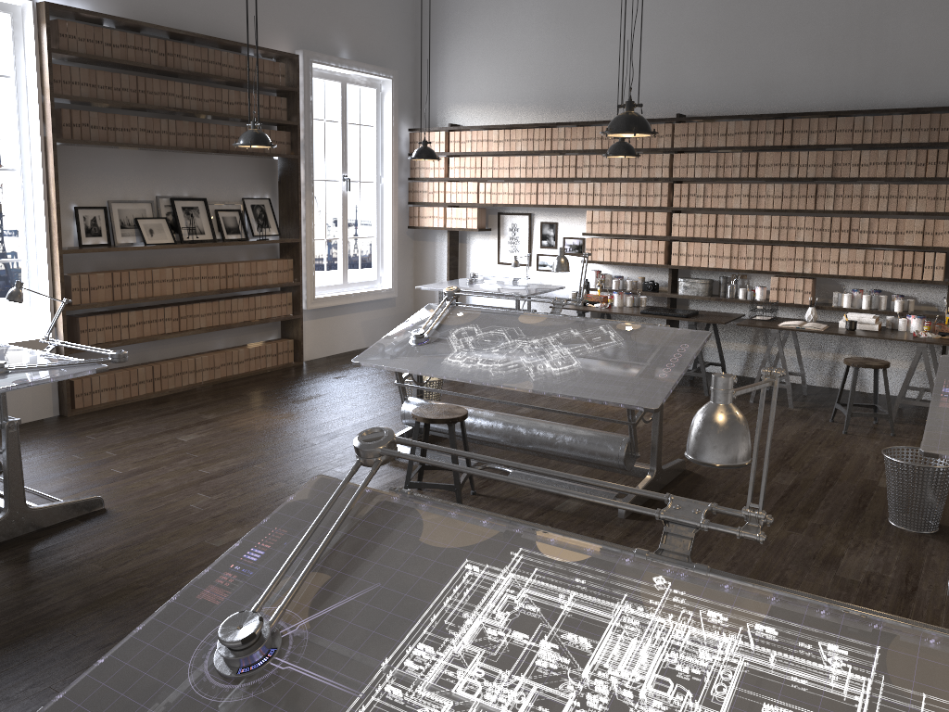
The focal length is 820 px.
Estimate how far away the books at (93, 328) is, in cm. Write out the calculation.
Opposite edges: (92, 315), (92, 345)
True span ~ 23.6 cm
Span in the image = 345 - 315 = 30 px
Depth = focal length * true span / span in the image = 820 * 23.6 / 30 = 645.1 cm
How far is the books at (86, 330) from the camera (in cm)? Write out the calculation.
Opposite edges: (86, 315), (88, 344)
True span ~ 22.7 cm
Span in the image = sqrt((88 - 86)**2 + (344 - 315)**2) = 29 px
Depth = focal length * true span / span in the image = 820 * 22.7 / 29 = 641.9 cm
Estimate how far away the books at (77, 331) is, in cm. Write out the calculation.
Opposite edges: (80, 315), (80, 343)
True span ~ 21.6 cm
Span in the image = 343 - 315 = 28 px
Depth = focal length * true span / span in the image = 820 * 21.6 / 28 = 632.6 cm
